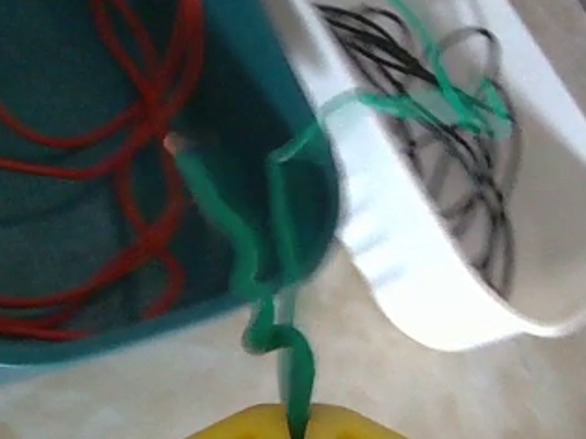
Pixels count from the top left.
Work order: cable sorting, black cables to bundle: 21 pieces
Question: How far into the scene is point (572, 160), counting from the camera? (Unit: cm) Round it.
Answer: 40 centimetres

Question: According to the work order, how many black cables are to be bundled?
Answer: The work order calls for 21 pieces to be bundled.

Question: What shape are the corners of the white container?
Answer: The white container has rounded corners.

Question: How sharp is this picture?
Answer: Blurry, with visible motion blur

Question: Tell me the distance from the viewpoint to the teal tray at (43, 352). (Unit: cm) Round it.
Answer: 18 centimetres

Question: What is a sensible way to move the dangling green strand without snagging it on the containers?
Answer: Lift it slowly and high enough for its loose ends to clear the container rims.

